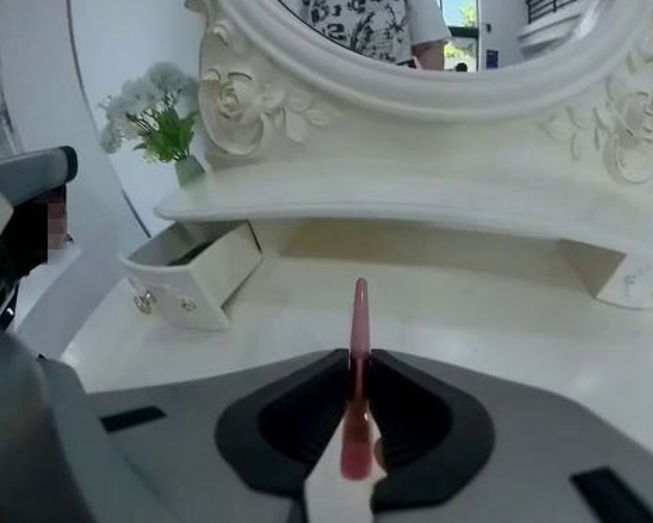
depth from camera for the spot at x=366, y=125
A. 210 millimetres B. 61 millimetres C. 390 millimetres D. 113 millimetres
A

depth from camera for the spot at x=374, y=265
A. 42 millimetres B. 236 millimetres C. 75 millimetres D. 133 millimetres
B

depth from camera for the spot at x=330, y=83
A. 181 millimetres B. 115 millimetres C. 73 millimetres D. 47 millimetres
A

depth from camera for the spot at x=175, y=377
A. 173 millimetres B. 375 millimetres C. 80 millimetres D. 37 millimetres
A

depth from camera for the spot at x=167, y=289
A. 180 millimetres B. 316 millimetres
A

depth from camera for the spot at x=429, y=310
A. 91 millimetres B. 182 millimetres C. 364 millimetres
B

